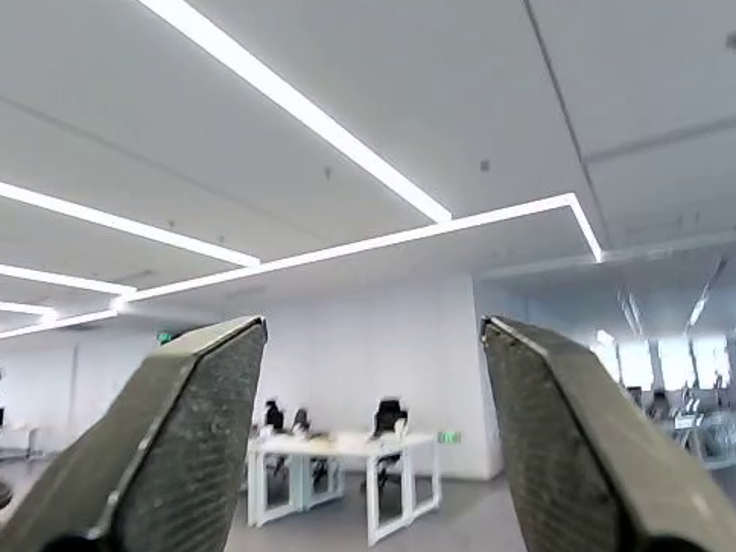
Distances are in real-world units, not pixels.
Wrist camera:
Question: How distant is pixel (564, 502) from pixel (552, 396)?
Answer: approximately 0.014 meters

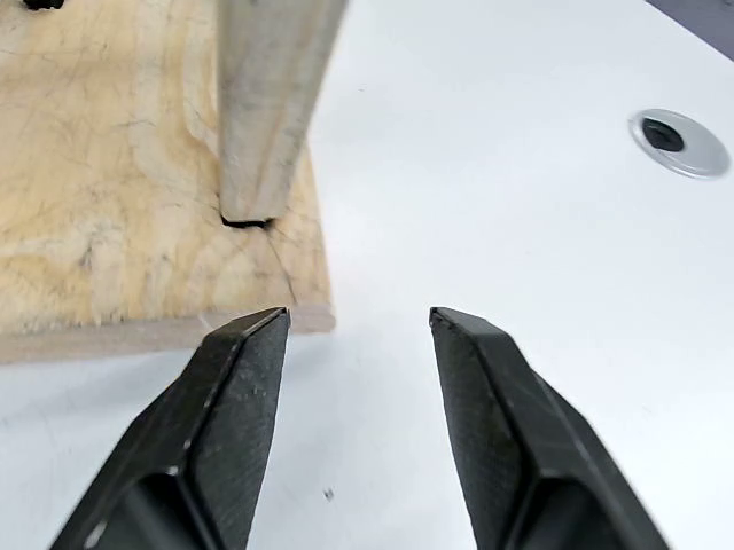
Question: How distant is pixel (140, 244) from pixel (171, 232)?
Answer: approximately 0.010 meters

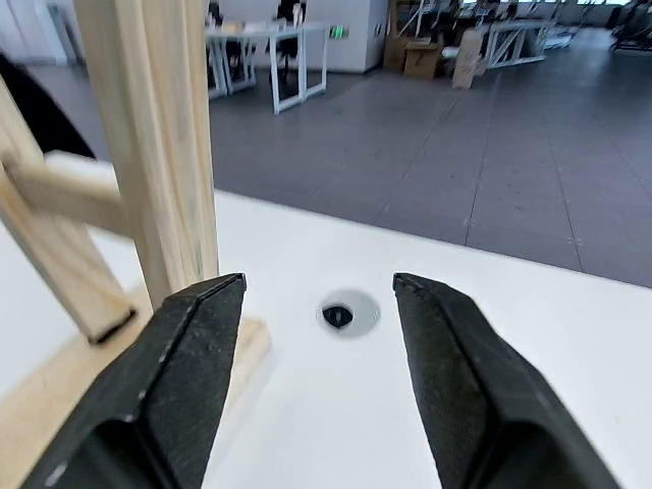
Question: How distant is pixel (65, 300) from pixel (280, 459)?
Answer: approximately 0.171 meters

